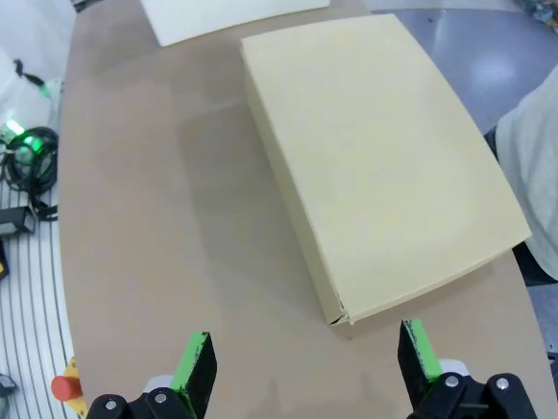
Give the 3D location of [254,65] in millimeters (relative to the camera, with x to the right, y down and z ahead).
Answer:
(-26, -156, 360)

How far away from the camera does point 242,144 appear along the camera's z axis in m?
0.456

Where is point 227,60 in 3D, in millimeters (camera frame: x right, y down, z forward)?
(-82, -241, 526)

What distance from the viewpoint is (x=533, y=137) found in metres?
0.424

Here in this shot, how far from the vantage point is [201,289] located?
386 mm

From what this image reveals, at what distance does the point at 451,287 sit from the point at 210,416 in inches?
11.98

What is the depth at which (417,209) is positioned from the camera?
281mm

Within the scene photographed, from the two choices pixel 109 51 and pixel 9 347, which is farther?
pixel 109 51

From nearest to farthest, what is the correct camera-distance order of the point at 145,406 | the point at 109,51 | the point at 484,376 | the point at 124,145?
1. the point at 145,406
2. the point at 484,376
3. the point at 124,145
4. the point at 109,51

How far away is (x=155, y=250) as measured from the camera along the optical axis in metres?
0.412

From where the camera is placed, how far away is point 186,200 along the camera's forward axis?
43.3 centimetres

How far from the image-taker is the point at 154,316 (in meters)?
0.379

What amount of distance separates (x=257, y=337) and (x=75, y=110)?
48.7cm

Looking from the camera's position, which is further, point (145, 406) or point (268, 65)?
point (268, 65)

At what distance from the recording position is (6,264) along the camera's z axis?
523mm

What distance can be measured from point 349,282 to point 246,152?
25.0 cm

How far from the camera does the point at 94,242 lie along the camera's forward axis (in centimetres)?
42.5

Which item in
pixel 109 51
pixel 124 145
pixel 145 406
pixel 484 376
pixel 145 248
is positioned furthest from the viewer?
pixel 109 51

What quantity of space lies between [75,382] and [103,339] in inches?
3.91

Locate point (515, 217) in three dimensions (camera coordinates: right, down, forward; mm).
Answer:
(215, 5, 269)

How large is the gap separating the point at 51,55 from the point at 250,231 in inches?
37.24

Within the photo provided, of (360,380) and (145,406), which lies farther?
(360,380)

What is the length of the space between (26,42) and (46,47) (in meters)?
0.074
